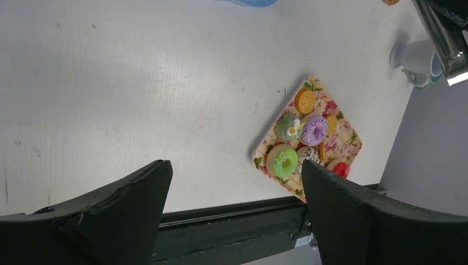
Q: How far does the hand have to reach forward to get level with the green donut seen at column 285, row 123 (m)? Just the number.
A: 0.224
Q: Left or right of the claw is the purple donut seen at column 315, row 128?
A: right
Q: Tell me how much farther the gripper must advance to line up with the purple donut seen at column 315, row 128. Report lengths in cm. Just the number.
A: 24.2
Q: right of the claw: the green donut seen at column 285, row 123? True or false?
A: True
